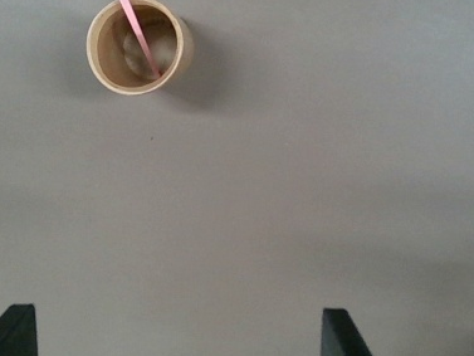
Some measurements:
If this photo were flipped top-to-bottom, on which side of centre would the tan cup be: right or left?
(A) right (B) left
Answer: B
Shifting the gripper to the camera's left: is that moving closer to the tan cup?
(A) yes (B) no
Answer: A
